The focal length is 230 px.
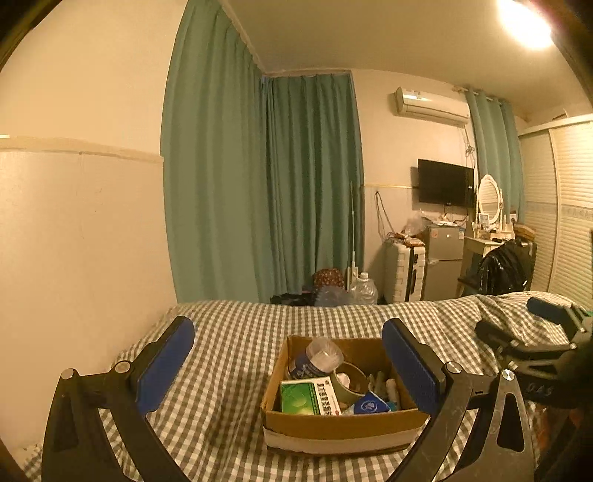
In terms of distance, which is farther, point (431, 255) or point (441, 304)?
point (431, 255)

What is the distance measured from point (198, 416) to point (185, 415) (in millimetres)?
22

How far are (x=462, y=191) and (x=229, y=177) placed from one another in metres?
2.243

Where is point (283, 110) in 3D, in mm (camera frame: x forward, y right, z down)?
(2057, -38, -1507)

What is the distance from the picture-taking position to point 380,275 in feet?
7.214

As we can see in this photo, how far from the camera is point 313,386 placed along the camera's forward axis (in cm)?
29.5

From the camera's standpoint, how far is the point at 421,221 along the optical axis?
186.9 cm

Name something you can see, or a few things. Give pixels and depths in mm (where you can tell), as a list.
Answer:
- green carton (310, 399): 270 mm
- clear-capped bottle (315, 358)
- cardboard box (343, 426): 202 mm

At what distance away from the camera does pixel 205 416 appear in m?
0.284

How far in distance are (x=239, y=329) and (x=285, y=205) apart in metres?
1.848

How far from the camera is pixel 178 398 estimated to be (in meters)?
0.296

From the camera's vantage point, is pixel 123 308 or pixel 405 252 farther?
pixel 405 252

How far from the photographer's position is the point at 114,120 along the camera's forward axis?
38.4 centimetres

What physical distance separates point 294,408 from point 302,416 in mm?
54

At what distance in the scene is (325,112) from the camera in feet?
6.639

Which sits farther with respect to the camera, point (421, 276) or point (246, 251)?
point (421, 276)

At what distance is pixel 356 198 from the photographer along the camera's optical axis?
7.068 feet

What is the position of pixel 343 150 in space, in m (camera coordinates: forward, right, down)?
(2.067, 0.556, -1.038)
